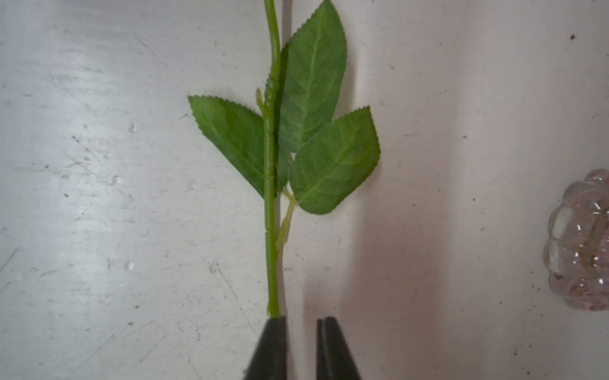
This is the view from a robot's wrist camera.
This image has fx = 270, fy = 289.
i need the depth for the point at (517, 174)
Answer in centimeters.
Answer:
16.8cm.
What's the straight distance from the point at (532, 117) over to the point at (517, 174)? Answer in centimeters.
Answer:
3.4cm.
How far apart are the point at (43, 242) and the point at (182, 222) in real space, point to point? Answer in centimeters.
Answer:
5.4cm.
What is the distance between the point at (151, 104) and the point at (409, 177), measured point to point? Answer in centimeters.
Answer:
13.2cm.
